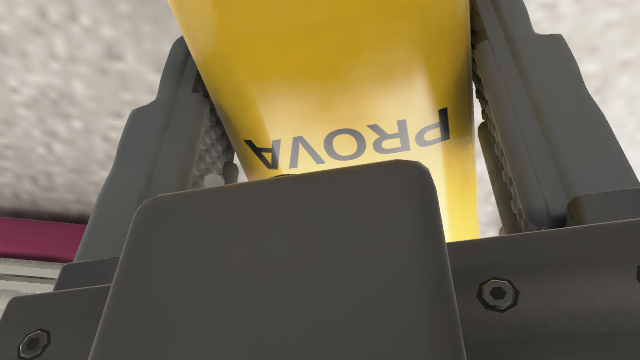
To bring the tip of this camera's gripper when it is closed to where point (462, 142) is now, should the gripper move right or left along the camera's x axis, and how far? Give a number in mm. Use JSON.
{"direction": "right", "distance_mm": 27}

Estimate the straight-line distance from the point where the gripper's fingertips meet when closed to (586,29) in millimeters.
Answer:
113

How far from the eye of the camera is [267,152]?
0.434ft

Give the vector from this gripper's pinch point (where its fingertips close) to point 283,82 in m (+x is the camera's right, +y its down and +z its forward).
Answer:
(-0.014, 0.015, -0.037)

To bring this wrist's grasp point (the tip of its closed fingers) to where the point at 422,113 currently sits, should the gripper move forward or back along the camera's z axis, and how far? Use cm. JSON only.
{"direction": "back", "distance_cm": 3.1}

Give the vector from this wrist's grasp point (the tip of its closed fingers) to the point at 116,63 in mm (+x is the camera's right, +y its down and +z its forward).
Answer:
(-87, -12, 74)

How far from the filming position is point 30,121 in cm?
25.1

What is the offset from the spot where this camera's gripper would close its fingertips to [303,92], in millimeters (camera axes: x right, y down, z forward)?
(-10, 16, -35)

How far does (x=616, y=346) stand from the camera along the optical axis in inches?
2.39

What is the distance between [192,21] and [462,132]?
0.06m

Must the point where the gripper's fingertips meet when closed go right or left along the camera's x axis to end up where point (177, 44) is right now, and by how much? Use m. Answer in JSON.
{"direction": "left", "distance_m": 0.043}

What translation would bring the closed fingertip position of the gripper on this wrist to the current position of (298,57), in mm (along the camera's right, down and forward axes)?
(-10, 10, -41)

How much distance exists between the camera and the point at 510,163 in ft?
0.32

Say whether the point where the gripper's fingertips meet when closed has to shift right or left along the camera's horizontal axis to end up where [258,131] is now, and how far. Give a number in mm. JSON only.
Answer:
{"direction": "left", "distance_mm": 20}

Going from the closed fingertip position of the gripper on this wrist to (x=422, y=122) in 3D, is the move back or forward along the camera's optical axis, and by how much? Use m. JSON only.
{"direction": "back", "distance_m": 0.030}

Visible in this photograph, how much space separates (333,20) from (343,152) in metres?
0.03

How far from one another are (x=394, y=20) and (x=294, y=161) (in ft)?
0.14

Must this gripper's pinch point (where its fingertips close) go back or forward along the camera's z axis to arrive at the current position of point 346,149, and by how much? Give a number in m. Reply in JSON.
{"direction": "back", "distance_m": 0.024}

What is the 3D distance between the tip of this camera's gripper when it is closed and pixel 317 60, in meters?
0.04

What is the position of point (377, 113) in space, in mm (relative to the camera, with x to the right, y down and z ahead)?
(12, -14, 123)
